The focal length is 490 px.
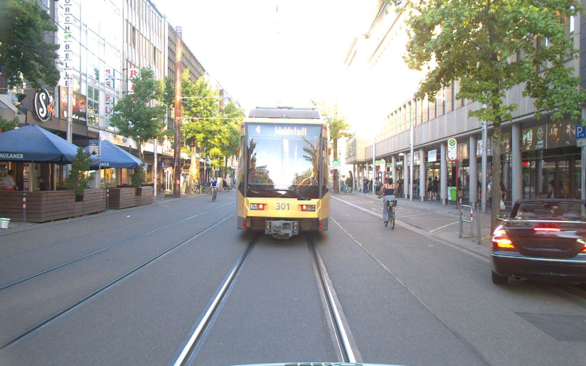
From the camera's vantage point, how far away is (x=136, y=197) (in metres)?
26.3

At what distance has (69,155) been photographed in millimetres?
18350

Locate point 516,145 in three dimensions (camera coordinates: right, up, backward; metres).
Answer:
(9.41, 1.42, -21.25)

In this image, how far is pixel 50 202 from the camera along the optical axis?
54.9 ft

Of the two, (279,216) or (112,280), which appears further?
(279,216)

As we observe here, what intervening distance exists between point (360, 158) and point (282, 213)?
170ft

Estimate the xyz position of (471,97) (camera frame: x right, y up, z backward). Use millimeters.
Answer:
(4854, 2189, -13769)

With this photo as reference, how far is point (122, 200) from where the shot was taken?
24047 millimetres

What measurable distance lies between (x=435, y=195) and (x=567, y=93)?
83.9 ft

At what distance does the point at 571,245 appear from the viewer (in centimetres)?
683

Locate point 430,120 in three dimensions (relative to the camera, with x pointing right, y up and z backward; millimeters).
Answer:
(8960, 3834, -33248)

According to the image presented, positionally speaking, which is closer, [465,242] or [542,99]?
[465,242]

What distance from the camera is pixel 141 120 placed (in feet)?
98.8

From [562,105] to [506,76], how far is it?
2694mm

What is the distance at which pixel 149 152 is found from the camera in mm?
39213

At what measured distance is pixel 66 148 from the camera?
1932 centimetres

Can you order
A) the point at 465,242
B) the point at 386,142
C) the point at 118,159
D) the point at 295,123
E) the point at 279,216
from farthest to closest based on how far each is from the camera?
the point at 386,142, the point at 118,159, the point at 465,242, the point at 295,123, the point at 279,216

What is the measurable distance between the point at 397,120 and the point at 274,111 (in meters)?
32.5

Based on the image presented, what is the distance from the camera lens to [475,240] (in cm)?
1415

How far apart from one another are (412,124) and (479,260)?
94.3ft

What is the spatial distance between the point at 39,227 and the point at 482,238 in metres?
13.5

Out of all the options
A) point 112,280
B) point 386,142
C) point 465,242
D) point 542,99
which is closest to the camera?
point 112,280

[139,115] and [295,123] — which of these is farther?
[139,115]
